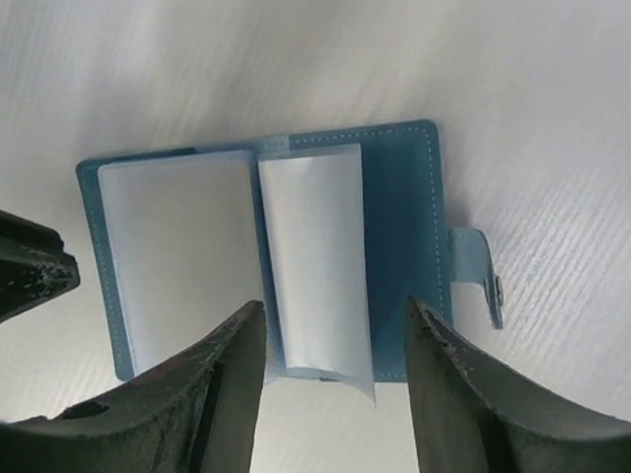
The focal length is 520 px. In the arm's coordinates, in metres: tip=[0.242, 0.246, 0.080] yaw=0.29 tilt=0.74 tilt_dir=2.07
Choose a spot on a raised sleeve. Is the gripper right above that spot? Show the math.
Raised sleeve: at (316, 263)
Going straight down, the gripper lands at: (365, 269)
Gap right in the image ≈ -0.020 m
Gap up in the image ≈ 0.002 m
Image right, in the arm's axes = (cos(yaw), sin(yaw)) = (cos(0.29), sin(0.29)) = (0.958, 0.286)
Image up, in the arm's axes = (-sin(yaw), cos(yaw)) = (-0.286, 0.958)
Move = gap right * image right + gap up * image up = -0.020 * (0.958, 0.286) + 0.002 * (-0.286, 0.958) = (-0.020, -0.004) m
Goal = tip + move = (0.242, 0.246) + (-0.020, -0.004) = (0.222, 0.242) m
Length of the move = sqrt((-0.020)^2 + (-0.004)^2) = 0.02040 m
Lined up (within 0.02 m)? 0.02040 >= 0.02, so no
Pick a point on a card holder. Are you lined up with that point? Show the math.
Card holder: at (401, 224)
Going straight down, the gripper lands at: (365, 269)
Gap right in the image ≈ 0.014 m
Gap up in the image ≈ 0.019 m
Image right, in the arm's axes = (cos(yaw), sin(yaw)) = (cos(0.29), sin(0.29)) = (0.958, 0.286)
Image up, in the arm's axes = (-sin(yaw), cos(yaw)) = (-0.286, 0.958)
Move = gap right * image right + gap up * image up = 0.014 * (0.958, 0.286) + 0.019 * (-0.286, 0.958) = (0.008, 0.022) m
Goal = tip + move = (0.242, 0.246) + (0.008, 0.022) = (0.250, 0.268) m
Length of the move = sqrt(0.008^2 + 0.022^2) = 0.023 m
Lined up (within 0.02 m)? 0.023 >= 0.02, so no
